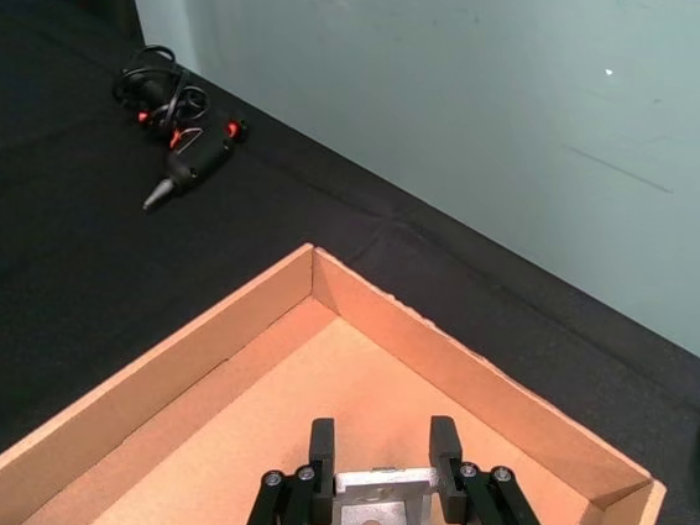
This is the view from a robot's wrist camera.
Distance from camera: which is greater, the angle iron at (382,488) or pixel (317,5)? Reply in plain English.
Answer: Pixel (317,5) sits farther back.
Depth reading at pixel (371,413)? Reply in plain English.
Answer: Close to 0.248 m.
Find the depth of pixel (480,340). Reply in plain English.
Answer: Close to 0.290 m.
